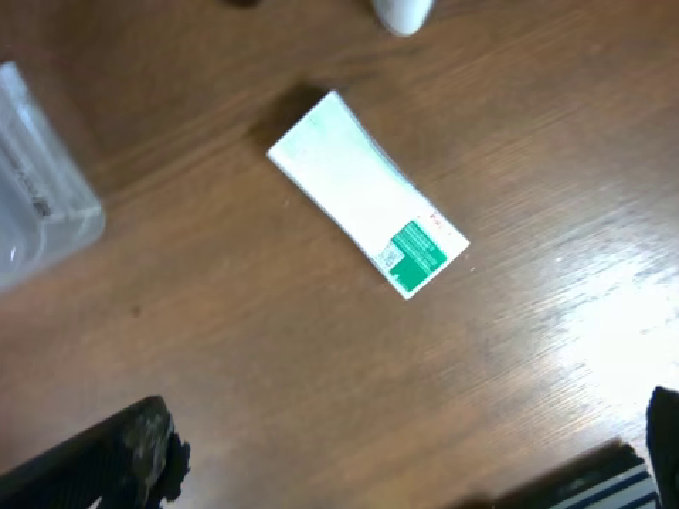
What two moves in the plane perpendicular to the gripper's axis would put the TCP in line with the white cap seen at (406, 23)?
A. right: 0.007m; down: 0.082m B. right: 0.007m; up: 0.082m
B.
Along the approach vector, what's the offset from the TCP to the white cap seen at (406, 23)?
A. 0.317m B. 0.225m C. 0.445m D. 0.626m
B.
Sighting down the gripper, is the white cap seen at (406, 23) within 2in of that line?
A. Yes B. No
B.
